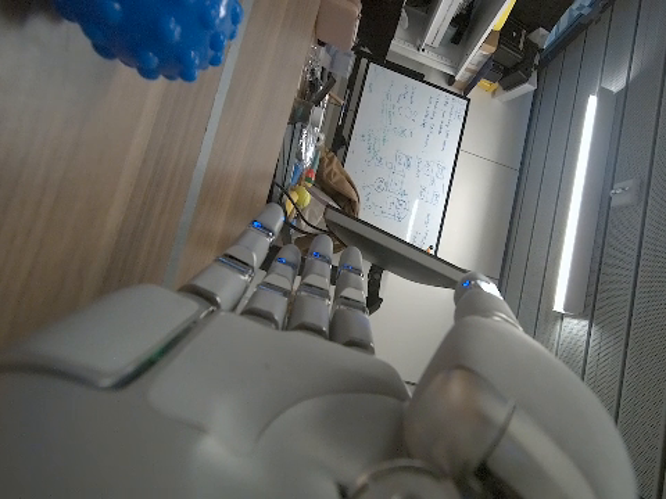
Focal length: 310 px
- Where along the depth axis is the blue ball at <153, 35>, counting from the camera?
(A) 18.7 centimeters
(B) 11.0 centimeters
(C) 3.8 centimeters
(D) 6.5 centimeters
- B
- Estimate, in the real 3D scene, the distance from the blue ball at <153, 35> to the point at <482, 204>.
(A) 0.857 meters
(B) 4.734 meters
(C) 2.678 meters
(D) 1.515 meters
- C
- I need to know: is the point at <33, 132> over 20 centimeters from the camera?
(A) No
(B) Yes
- A
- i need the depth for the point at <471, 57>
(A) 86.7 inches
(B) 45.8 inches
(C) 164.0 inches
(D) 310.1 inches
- A
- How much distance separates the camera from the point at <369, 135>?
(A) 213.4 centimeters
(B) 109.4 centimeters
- A
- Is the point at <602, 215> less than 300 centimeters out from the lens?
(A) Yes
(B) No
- A
